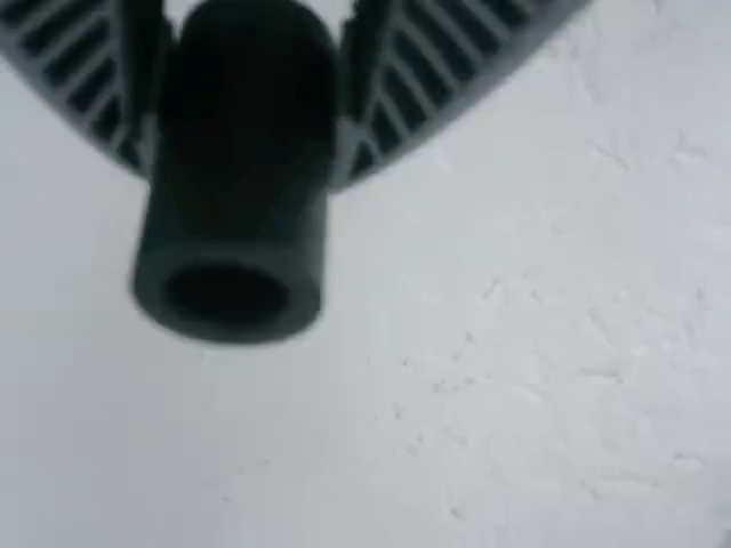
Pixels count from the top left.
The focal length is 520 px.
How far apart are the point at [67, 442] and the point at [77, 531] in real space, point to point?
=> 1.6 inches
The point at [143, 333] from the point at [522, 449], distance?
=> 7.5 inches
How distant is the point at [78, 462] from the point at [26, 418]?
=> 1.4 inches
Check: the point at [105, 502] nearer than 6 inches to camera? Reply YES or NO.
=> NO
